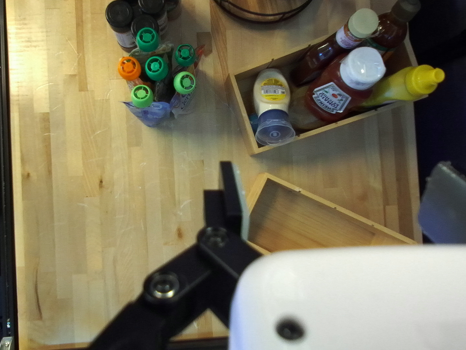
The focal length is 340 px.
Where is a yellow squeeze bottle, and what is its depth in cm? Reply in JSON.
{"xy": [407, 85], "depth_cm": 47.4}
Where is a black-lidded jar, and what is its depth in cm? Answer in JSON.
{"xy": [122, 14], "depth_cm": 53.2}
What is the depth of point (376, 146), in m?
0.651
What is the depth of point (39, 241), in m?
0.626
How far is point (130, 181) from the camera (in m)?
0.633
